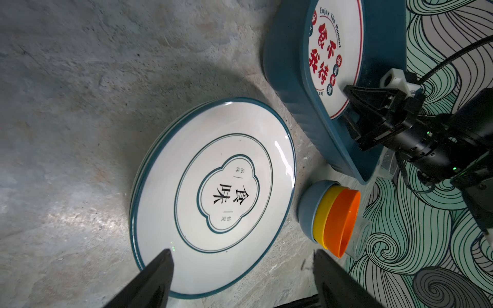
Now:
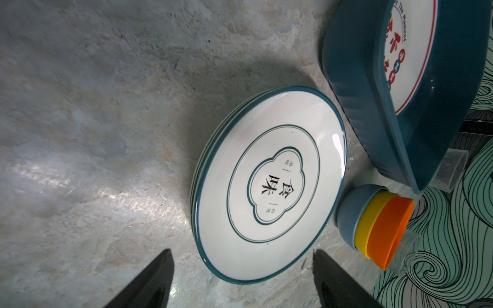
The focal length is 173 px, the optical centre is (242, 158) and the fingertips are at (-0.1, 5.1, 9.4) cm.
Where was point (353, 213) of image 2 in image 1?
[310, 209]
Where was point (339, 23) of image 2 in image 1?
[273, 35]
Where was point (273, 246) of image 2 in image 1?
[233, 253]
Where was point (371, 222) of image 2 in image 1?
[325, 216]
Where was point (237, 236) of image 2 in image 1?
[191, 250]
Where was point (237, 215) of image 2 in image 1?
[189, 229]
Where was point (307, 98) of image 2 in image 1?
[250, 107]
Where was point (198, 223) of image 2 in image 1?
[138, 244]
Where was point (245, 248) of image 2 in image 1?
[202, 260]
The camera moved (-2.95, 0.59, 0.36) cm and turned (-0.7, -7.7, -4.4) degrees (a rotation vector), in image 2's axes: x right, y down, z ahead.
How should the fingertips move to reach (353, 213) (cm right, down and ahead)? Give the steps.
Same point in image 1: (310, 209)
Lens distortion: small
With the camera's turn undone = (310, 209) rotated by (0.7, 7.7, 4.4) degrees = (334, 216)
Shift in x = 334 - 353 = -19 px
Pixels from centre = 334 - 242 = 92 px
Depth = (focal length * move right - pixels from centre * move ahead) / shift = (173 * (-2.95) - 92 * 0.36) / (-19) = (-510.35 - 33.12) / (-19) = -543.47 / (-19) = 28.6 cm
Right of the camera ~ 18.4 cm
Down from the camera ~ 8.5 cm
Offset = (right, down, depth) - fingertips = (18.4, 8.5, 28.6) - (-0.1, 5.1, 9.4) = (18.5, 3.4, 19.2) cm
If I closed now, would that point be between the fingertips? no
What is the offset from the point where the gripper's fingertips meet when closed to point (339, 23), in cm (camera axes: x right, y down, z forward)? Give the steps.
Same point in image 1: (273, 35)
Lens distortion: small
With the camera's turn undone = (273, 35) rotated by (0.7, 7.7, 4.4) degrees = (308, 31)
Shift in x = 308 - 339 = -31 px
Pixels from centre = 308 - 242 = 66 px
Depth = (focal length * move right - pixels from centre * move ahead) / shift = (173 * (-2.95) - 66 * 0.36) / (-31) = (-510.35 - 23.76) / (-31) = -534.11 / (-31) = 17.2 cm
Right of the camera ~ 9.6 cm
Down from the camera ~ -12.6 cm
Offset = (right, down, depth) - fingertips = (9.6, -12.6, 17.2) - (-0.1, 5.1, 9.4) = (9.7, -17.7, 7.8) cm
If I closed now, would that point be between the fingertips? no
